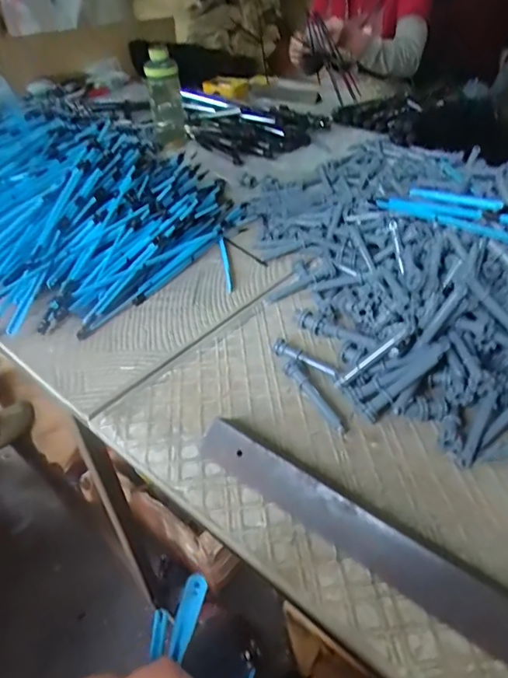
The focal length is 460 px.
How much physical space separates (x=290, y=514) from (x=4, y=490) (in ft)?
3.817

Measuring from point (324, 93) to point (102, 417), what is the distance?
1301 millimetres

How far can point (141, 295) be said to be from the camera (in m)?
0.597

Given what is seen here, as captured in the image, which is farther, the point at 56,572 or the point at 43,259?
the point at 56,572

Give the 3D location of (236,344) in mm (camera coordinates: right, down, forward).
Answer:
(-20, 6, 535)

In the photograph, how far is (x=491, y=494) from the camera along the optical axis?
38.1 centimetres

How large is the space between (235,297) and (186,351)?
119 mm

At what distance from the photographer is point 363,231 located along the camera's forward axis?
0.631 m

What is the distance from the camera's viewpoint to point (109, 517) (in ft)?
3.526

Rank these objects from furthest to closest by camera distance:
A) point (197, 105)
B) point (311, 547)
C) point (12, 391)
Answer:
point (12, 391) → point (197, 105) → point (311, 547)

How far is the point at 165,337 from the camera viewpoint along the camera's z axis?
54.3 cm

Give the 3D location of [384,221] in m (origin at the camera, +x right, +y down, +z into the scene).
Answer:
(0.180, -0.160, 0.629)

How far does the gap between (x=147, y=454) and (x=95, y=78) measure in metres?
1.282

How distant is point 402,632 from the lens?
30.7 cm

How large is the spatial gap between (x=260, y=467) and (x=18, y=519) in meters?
1.070

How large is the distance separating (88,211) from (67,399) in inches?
10.31

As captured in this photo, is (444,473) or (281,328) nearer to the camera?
(444,473)

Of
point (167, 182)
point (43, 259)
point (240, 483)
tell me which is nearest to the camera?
point (240, 483)

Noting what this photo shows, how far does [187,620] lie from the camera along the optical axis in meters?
0.263

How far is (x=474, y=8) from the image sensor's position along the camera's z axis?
1742 millimetres

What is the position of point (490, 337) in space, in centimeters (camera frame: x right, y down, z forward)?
(23.6, -0.2, 45.7)

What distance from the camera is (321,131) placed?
106.8cm

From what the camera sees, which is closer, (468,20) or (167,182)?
(167,182)
